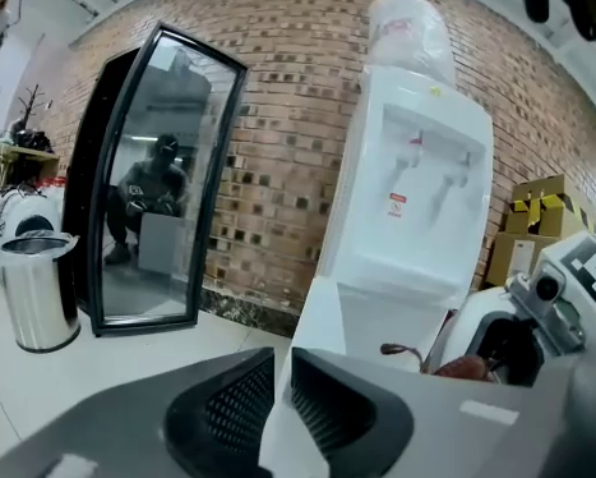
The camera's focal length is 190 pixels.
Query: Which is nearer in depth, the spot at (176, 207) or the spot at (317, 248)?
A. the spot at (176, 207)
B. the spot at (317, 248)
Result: A. the spot at (176, 207)
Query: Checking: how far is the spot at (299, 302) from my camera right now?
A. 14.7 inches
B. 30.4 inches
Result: B. 30.4 inches
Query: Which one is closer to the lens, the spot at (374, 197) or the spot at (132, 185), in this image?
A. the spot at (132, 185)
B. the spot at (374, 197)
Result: B. the spot at (374, 197)
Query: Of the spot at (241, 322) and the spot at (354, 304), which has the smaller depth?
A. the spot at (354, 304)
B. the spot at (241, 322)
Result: A. the spot at (354, 304)
